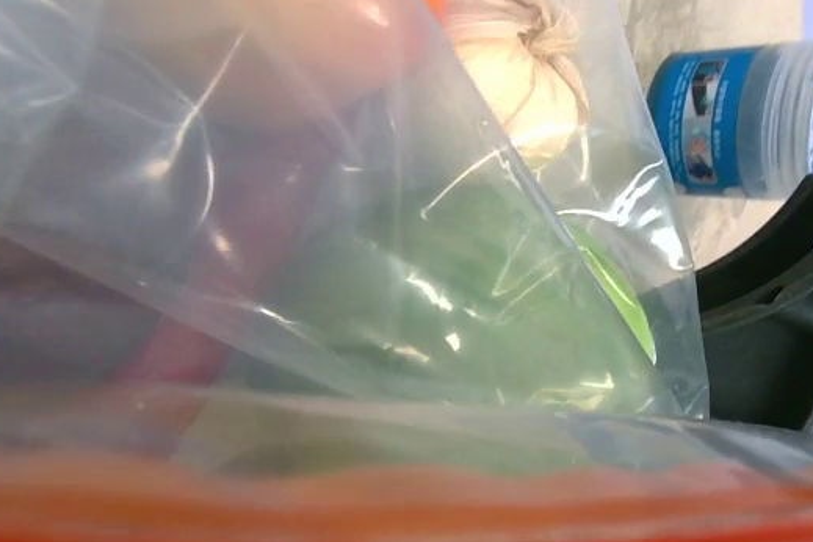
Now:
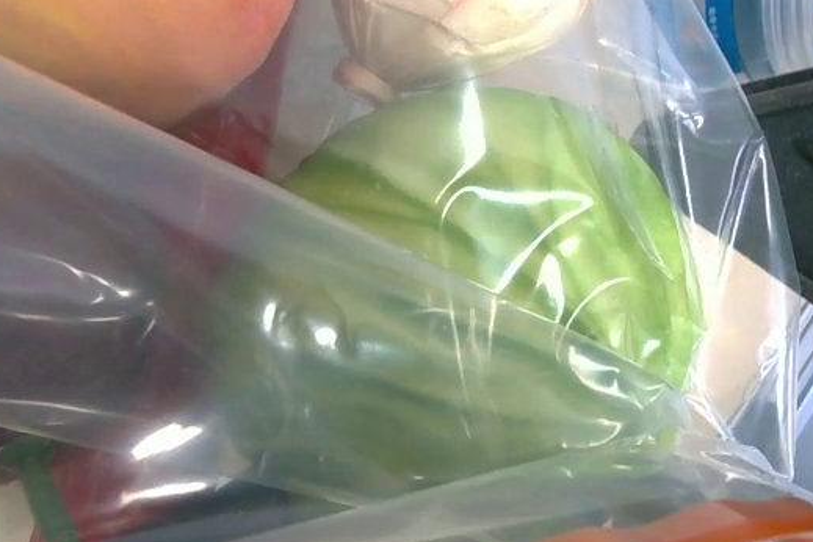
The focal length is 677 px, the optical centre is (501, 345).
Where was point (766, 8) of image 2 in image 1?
[765, 136]
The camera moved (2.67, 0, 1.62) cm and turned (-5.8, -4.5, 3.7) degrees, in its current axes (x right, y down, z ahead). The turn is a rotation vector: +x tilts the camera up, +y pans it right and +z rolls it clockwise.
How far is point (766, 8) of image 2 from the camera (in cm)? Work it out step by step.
Match in image 1: (765, 136)
Lens distortion: small
Corrected for the turn = (765, 136) rotated by (5.8, 4.5, -3.7) degrees = (823, 29)
Shift in x = 823 - 766 = 57 px
Pixels from centre = 823 - 501 = 322 px
Depth = (focal length * move right - pixels from centre * move ahead) / shift = (677 * 2.67 - 322 * 1.62) / 57 = (1807.59 - 521.64) / 57 = 1285.95 / 57 = 22.6 cm
